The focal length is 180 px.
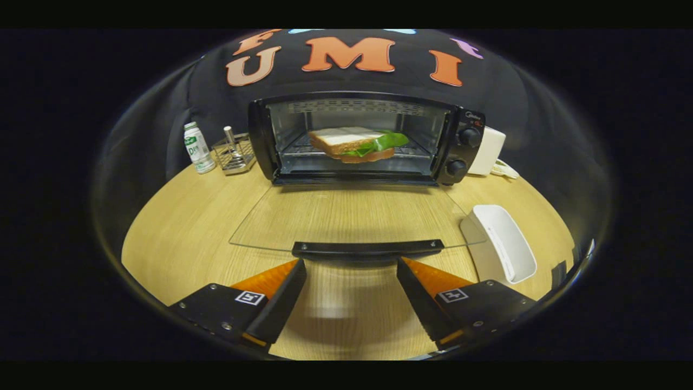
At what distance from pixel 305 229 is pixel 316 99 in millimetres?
209

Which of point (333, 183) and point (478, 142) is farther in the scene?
point (333, 183)

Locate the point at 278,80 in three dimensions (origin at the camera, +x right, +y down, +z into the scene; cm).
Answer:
(-28.6, -54.6, 48.4)

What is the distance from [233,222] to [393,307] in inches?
10.52

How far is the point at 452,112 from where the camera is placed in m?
0.20

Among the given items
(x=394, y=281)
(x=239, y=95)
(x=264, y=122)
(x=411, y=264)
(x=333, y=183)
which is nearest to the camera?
(x=411, y=264)

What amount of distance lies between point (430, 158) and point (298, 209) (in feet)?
0.82

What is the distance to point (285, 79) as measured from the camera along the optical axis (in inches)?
19.03

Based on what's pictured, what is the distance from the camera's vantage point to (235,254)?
0.19 m

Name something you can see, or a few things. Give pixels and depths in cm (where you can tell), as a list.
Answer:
- black toaster oven (461, 145): 23.1 cm
- white rectangular dish (506, 244)
- small white bottle (197, 147)
- wire rack (234, 154)
- white appliance (487, 151): 30.6 cm
- sandwich (354, 143): 22.9 cm

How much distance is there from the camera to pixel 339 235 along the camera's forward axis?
0.743ft

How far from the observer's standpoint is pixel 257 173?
36.6 centimetres

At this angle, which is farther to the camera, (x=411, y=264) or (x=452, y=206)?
(x=452, y=206)

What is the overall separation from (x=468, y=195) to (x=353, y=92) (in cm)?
29.8

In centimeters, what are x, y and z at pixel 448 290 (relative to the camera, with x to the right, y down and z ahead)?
(6.0, 6.2, 8.5)

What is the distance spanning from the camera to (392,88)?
519 millimetres

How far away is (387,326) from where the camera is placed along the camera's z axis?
0.13 m

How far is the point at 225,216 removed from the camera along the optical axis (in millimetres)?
250
